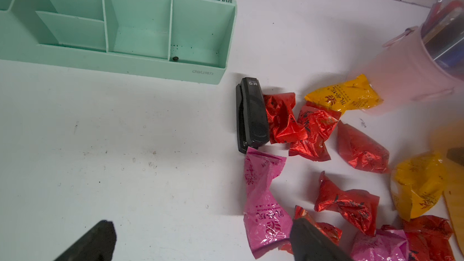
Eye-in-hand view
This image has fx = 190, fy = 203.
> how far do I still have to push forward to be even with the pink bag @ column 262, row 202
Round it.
Still 8 centimetres.
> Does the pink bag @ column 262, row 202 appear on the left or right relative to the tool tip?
Right for the pink bag @ column 262, row 202.
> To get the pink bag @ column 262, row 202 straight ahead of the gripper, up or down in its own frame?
You'd move down.
